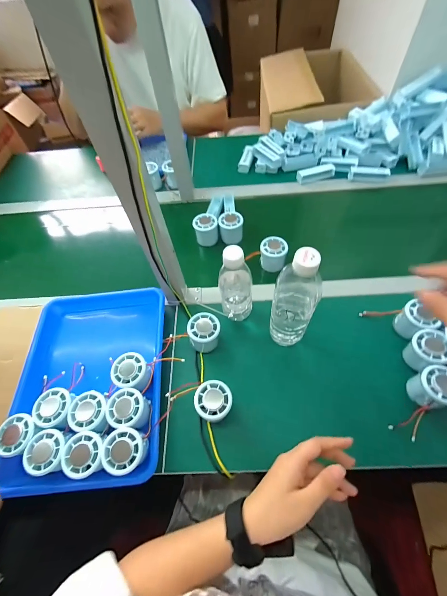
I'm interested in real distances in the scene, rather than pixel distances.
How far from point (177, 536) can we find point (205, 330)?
27.4 cm

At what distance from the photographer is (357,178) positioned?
28.76 inches

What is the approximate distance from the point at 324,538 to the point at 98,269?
1476 millimetres

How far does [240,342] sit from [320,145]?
62.1cm

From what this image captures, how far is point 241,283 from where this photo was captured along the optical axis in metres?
0.486

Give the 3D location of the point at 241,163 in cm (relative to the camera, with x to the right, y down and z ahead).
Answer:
(5.4, -40.0, 78.4)

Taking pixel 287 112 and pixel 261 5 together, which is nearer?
pixel 287 112

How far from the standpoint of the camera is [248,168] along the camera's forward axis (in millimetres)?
788

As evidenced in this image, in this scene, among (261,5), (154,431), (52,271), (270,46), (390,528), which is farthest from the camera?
(270,46)

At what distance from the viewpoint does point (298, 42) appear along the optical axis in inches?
77.37

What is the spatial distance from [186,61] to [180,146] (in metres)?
0.434

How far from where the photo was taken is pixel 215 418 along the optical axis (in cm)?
39.3

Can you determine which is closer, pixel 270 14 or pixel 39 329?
pixel 39 329

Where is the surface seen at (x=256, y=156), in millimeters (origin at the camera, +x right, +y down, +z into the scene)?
(100, -423, 791)

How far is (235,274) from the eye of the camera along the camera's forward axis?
48.3 centimetres

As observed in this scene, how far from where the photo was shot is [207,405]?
1.306 feet

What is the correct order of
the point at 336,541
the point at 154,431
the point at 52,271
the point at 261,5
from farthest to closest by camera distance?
the point at 261,5 → the point at 52,271 → the point at 336,541 → the point at 154,431

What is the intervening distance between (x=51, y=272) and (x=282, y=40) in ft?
7.779

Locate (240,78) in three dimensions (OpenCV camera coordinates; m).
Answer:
(0.140, -1.831, 2.196)

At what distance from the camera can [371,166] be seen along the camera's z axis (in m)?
0.740

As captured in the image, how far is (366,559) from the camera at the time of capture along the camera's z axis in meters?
0.488

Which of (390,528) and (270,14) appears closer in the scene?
(390,528)

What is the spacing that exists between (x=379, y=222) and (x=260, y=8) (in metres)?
2.113
